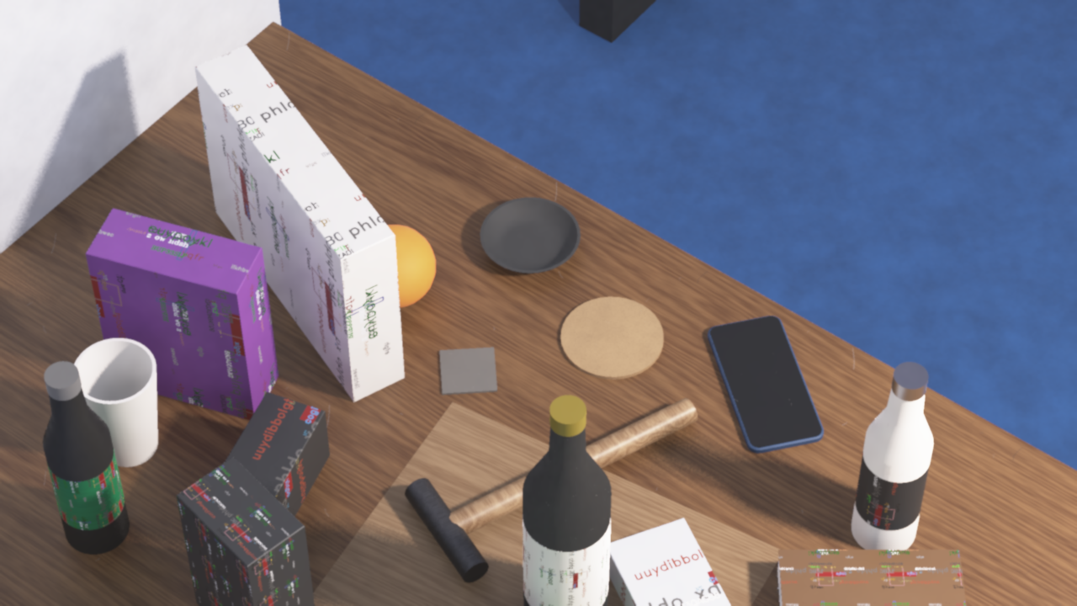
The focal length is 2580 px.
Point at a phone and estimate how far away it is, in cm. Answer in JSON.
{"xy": [765, 385], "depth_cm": 249.2}
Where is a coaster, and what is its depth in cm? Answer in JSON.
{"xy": [612, 337], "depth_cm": 253.5}
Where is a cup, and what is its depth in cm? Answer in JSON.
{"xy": [123, 396], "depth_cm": 244.5}
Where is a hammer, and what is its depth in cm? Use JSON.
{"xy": [510, 495], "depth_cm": 238.9}
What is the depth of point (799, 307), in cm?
348.9
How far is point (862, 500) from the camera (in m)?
2.338
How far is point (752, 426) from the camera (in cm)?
246.0
